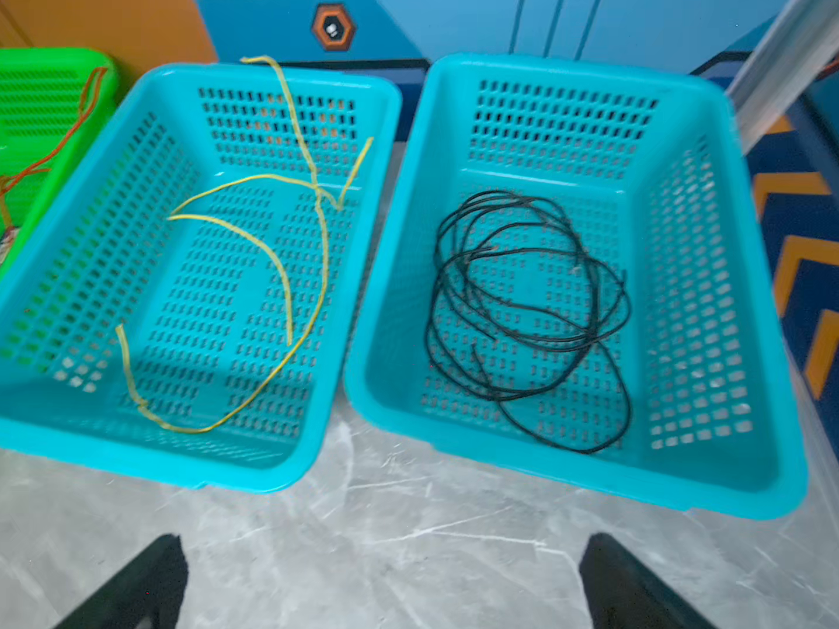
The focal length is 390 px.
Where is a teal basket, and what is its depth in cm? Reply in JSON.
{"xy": [618, 142], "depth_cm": 40.2}
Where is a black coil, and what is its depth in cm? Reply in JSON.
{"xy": [486, 312], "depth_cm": 37.2}
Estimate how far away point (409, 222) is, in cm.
31.4
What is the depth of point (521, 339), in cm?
36.6
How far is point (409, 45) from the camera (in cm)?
42.8
